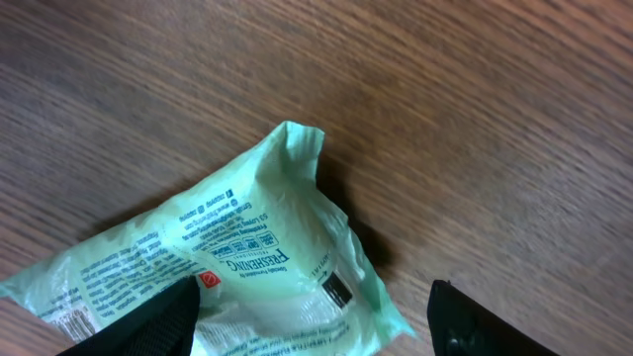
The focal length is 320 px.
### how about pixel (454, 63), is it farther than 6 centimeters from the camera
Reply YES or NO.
YES

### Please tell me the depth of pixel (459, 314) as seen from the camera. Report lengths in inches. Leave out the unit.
2.9

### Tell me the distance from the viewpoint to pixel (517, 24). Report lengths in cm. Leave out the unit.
8.1

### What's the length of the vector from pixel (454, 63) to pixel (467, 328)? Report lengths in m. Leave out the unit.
0.067

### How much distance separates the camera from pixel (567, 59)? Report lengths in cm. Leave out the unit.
8.2

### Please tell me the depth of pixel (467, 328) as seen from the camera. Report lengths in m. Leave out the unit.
0.071

